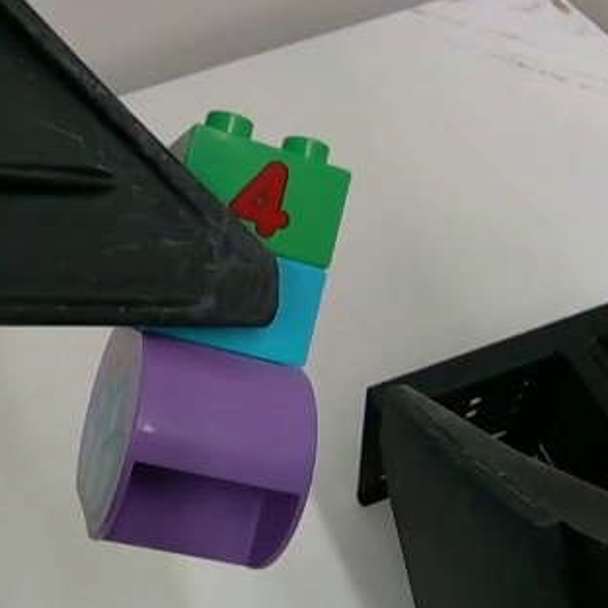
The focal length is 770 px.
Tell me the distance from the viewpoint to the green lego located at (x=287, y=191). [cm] The camera is 14.1 centimetres from the green lego located at (x=287, y=191).
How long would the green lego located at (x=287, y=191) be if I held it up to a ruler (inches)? I'd put the green lego located at (x=287, y=191) at 1.3 inches.
